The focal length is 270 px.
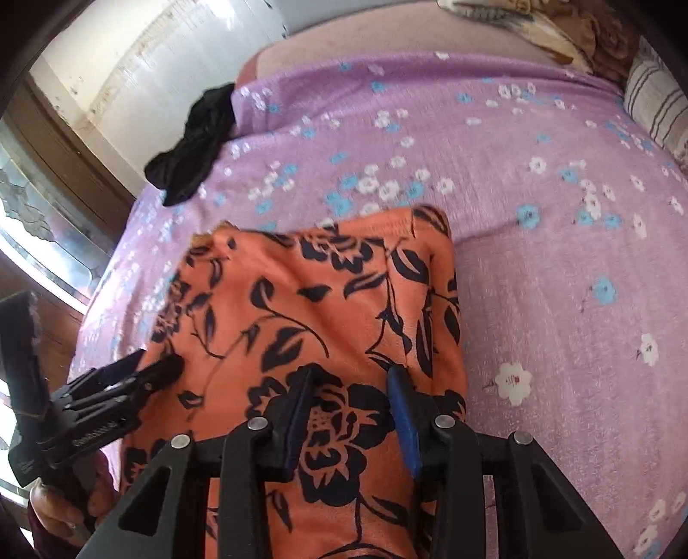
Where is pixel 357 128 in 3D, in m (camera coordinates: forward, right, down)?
(0.327, 0.013, -0.257)

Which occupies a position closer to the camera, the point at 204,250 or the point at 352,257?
the point at 352,257

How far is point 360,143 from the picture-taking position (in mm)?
306

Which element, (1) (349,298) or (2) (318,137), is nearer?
(1) (349,298)

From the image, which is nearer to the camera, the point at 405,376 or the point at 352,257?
the point at 405,376

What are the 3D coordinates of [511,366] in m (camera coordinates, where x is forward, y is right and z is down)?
(0.131, 0.096, 0.037)

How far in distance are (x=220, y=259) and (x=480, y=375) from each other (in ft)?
0.668

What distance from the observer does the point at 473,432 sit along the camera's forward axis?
0.068 meters

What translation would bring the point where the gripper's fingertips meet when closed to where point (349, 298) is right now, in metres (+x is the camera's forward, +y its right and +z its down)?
(0.010, 0.000, -0.039)

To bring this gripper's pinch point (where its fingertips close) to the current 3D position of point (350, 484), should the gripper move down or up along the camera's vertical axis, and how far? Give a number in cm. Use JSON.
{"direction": "down", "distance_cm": 3.5}

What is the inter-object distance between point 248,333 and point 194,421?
0.064 meters

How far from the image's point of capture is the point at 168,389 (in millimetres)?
142

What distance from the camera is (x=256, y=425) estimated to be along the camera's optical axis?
2.83 inches

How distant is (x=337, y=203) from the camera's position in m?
0.258

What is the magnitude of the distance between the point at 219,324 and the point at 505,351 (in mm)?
179

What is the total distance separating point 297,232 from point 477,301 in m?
0.134

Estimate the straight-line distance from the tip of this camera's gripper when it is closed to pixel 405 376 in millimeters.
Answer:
34

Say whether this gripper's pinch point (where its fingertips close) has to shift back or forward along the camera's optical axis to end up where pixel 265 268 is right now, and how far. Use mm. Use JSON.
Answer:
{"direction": "forward", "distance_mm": 38}

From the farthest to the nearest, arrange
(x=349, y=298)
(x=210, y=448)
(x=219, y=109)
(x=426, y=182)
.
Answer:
(x=219, y=109)
(x=426, y=182)
(x=349, y=298)
(x=210, y=448)

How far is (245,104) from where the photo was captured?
41.2 cm

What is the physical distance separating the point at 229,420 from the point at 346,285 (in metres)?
0.097

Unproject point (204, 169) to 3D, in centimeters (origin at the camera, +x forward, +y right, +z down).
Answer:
(45.0, -30.6, -28.5)

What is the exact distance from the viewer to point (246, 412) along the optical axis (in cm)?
12.0

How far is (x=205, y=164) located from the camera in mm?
453

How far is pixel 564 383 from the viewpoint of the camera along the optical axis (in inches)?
4.44

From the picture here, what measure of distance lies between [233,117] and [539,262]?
648mm

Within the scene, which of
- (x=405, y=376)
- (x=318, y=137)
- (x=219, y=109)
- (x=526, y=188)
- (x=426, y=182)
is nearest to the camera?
(x=405, y=376)
